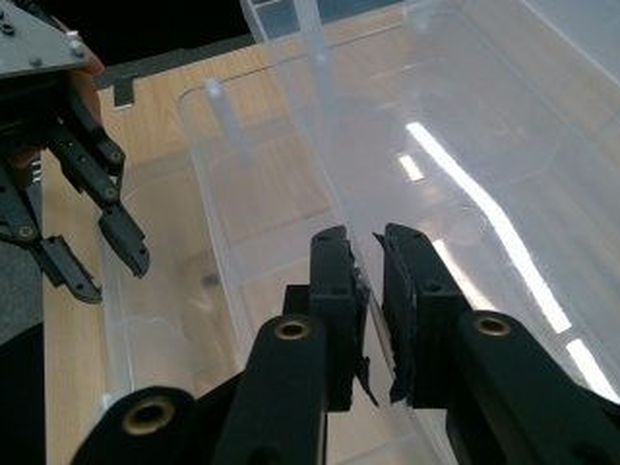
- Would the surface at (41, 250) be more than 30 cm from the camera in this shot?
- Nope
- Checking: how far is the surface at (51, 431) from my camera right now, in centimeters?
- Close to 28.6 cm.
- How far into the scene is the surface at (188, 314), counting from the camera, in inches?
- Approximately 12.6 in.
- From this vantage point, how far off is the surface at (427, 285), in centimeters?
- It's about 7.7 cm away.
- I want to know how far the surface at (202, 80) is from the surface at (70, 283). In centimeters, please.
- Roughly 32.0 cm.
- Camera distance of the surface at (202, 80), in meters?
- 0.467 m.
